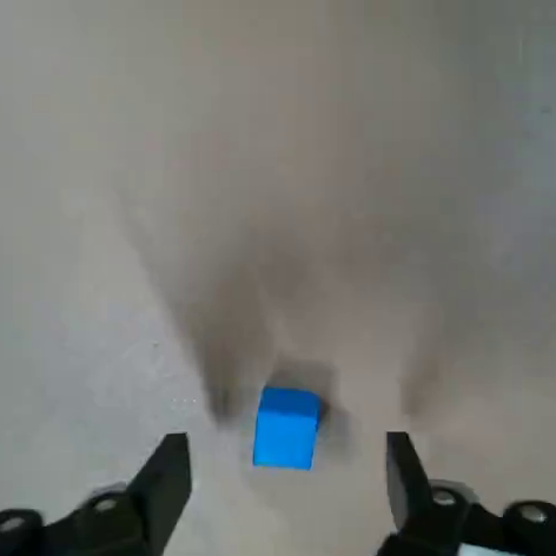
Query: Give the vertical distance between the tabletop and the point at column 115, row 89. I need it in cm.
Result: About 0.0 cm
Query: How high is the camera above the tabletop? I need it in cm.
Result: About 15.4 cm
